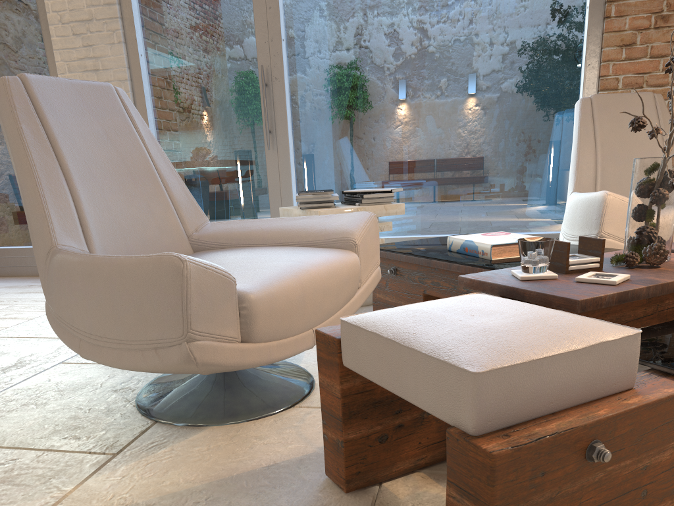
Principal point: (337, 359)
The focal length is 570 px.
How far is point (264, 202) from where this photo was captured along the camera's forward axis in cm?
406

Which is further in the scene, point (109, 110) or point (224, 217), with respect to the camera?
point (224, 217)

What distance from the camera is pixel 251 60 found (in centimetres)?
378

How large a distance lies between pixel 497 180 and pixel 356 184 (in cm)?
92

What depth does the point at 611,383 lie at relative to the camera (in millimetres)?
924

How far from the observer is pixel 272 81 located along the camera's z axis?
12.2 feet

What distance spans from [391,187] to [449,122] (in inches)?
21.0

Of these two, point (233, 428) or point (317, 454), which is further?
point (233, 428)

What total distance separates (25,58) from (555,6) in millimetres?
3584

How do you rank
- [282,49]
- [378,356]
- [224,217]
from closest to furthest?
1. [378,356]
2. [282,49]
3. [224,217]

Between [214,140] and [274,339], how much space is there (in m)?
2.98

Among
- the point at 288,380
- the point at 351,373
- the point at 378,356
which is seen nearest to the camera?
the point at 378,356

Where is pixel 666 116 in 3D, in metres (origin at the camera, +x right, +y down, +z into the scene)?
(1.74, -1.29, 3.04)

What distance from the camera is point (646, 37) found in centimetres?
320

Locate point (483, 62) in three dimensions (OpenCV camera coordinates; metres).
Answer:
(0.89, -1.81, 3.50)

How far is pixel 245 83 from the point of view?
3.83 meters

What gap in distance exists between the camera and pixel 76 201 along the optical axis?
1719 millimetres

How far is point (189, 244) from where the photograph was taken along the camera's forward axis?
2.06 meters

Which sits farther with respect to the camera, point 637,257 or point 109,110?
point 109,110

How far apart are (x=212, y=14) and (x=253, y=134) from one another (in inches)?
30.2

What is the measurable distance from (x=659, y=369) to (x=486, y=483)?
1.51ft

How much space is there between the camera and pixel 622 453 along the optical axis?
0.90 meters

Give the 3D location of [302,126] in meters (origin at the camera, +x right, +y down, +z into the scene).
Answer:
(-0.23, -1.56, 3.84)
